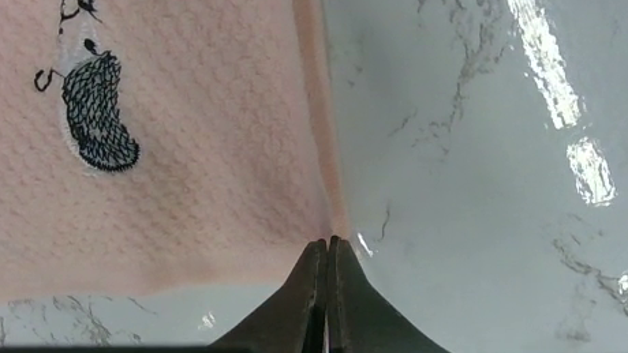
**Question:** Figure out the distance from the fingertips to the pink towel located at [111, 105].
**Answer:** roughly 7.3 centimeters

